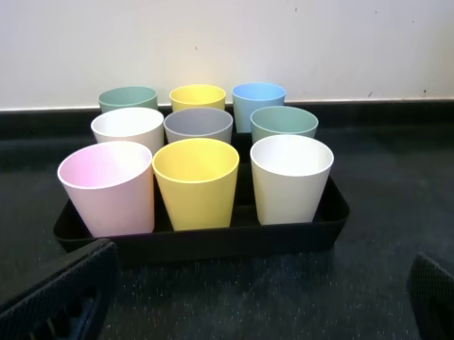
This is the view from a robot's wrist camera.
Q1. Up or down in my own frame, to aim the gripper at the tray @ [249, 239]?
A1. Down.

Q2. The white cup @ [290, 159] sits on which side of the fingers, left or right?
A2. Right.

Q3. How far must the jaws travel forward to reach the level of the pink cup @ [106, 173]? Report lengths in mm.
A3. 190 mm.

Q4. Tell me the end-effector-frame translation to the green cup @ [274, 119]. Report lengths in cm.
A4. Right 1.4 cm; down 4.6 cm; forward 32.1 cm.

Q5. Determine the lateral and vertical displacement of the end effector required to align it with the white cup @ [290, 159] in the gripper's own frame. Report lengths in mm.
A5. Right 31 mm; down 63 mm.

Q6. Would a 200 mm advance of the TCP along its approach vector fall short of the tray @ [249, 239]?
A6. No.

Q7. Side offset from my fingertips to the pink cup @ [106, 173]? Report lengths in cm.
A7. Left 15.3 cm.

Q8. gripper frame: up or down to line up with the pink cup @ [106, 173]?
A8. Down.

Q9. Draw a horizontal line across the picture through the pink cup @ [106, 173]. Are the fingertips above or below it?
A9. Below.

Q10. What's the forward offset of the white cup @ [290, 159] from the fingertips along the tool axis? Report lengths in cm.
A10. 23.4 cm.

